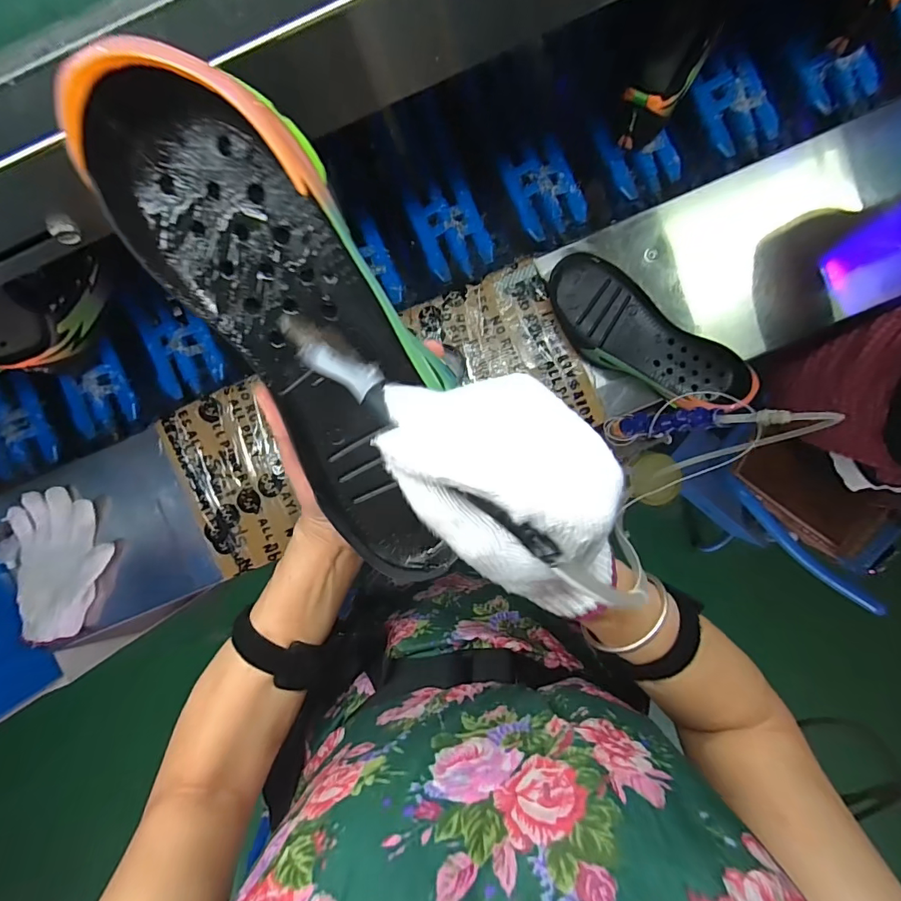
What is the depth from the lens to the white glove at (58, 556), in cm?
61.1
